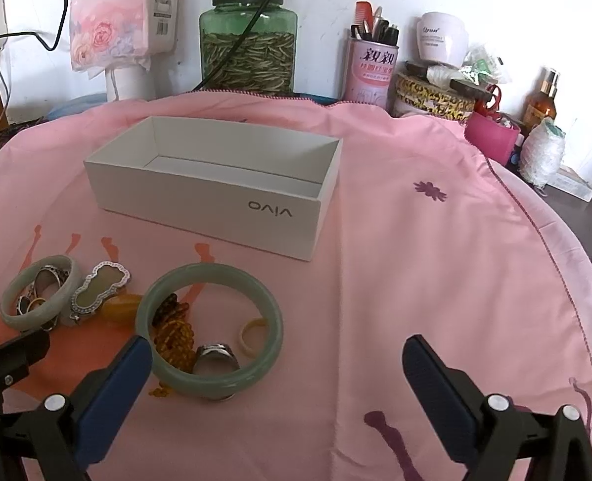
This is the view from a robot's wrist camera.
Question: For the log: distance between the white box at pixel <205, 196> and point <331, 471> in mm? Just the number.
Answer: 162

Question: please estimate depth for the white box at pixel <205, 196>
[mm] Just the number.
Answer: 176

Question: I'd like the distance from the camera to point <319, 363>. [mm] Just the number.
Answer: 142

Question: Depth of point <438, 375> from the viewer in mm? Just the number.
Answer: 78

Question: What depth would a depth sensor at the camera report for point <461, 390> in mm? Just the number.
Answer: 68

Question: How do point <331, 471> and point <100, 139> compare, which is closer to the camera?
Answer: point <331, 471>

